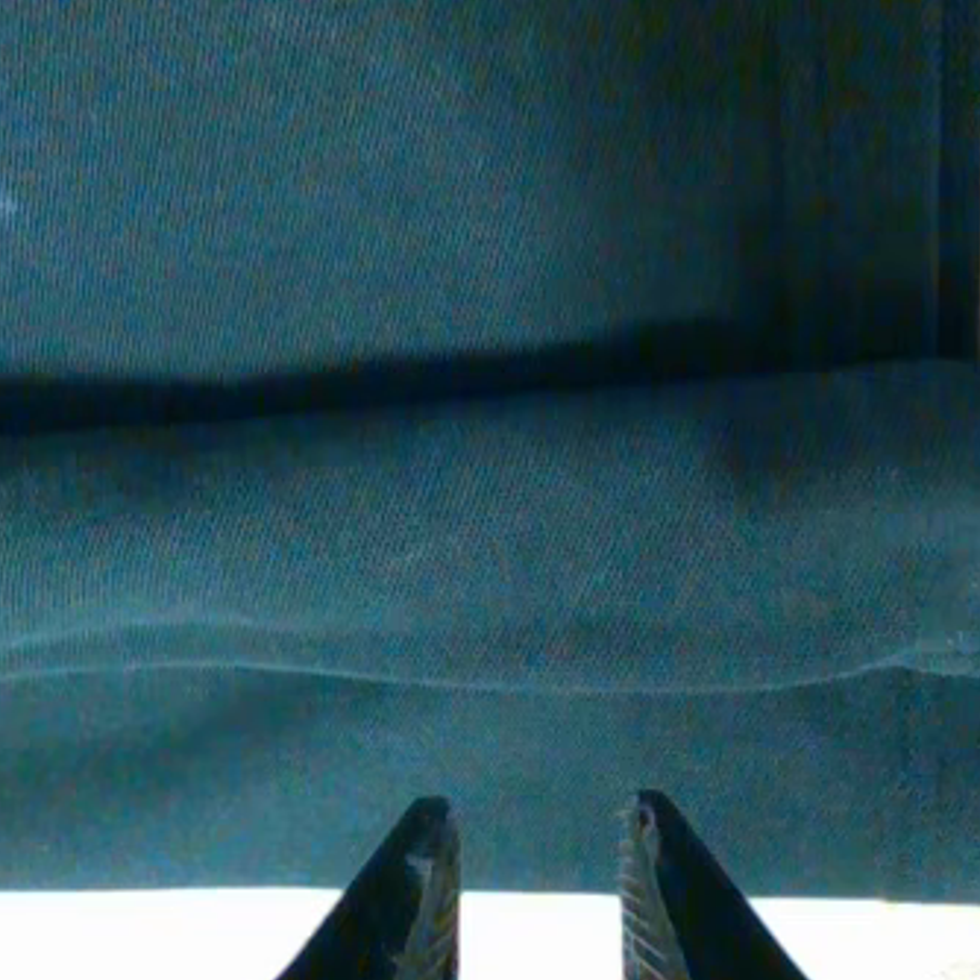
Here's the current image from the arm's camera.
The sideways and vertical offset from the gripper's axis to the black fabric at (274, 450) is 3.5 cm to the left and 2.7 cm up.
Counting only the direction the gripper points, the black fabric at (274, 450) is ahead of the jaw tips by 4.8 cm.
